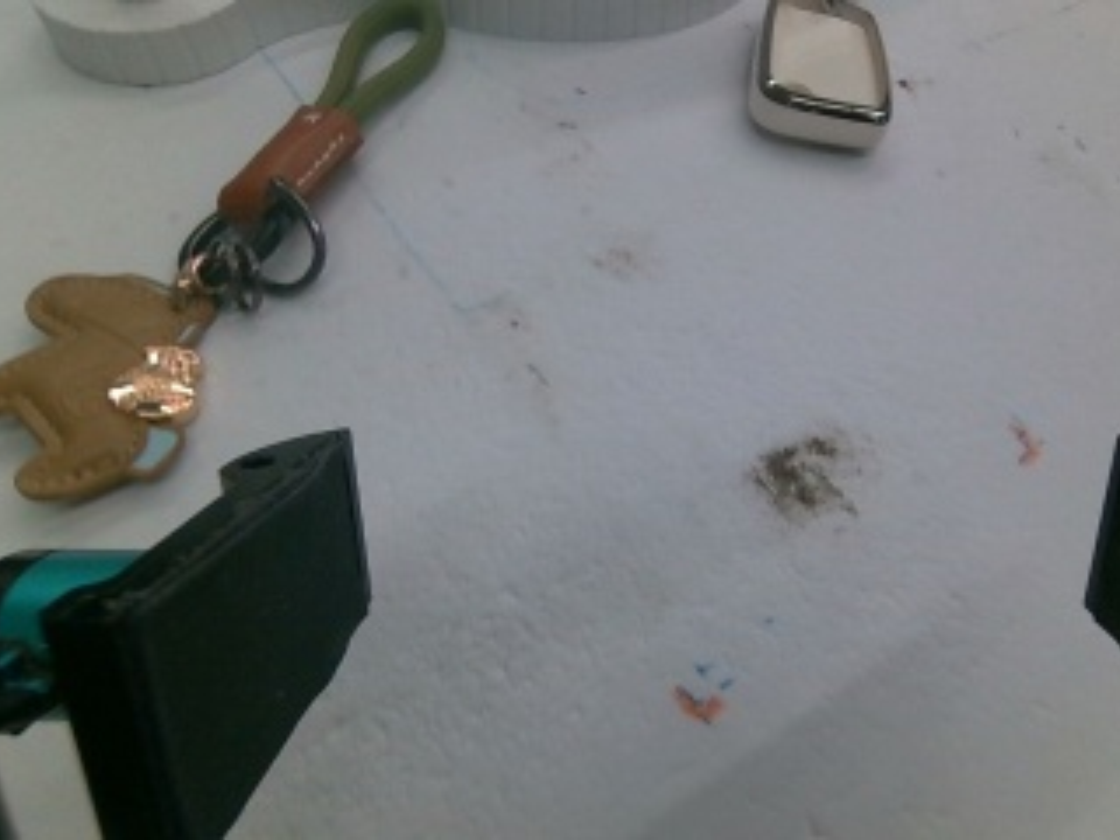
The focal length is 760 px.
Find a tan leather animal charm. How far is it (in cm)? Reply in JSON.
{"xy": [96, 390], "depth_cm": 14.9}
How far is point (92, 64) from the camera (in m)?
0.208
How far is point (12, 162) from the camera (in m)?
0.192
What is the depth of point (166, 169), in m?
0.196
